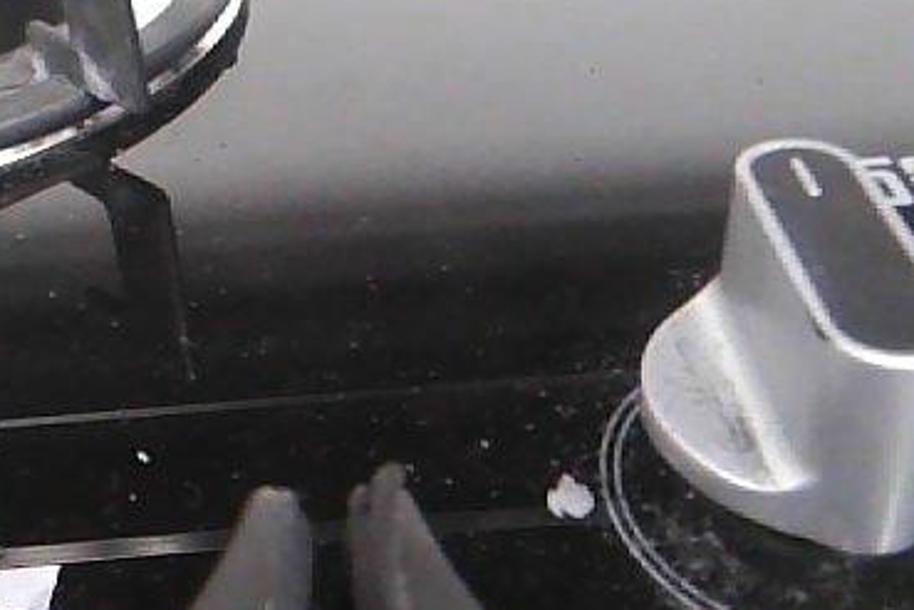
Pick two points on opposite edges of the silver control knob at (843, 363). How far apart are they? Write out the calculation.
True span ~ 3.9 cm
Opposite edges: (766, 525), (908, 230)
Span in pixels = sqrt((908 - 766)**2 + (525 - 230)**2) = 327 px
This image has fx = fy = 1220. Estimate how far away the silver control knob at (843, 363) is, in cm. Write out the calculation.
Distance from the camera = focal length * true span / span in pixels = 1220 * 3.9 / 327 = 14.6 cm
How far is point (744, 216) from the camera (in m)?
0.157
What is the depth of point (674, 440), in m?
0.156
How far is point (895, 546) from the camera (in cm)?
14.4
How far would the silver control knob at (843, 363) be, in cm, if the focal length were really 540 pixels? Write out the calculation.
Distance from the camera = focal length * true span / span in pixels = 540 * 3.9 / 327 = 6.4 cm
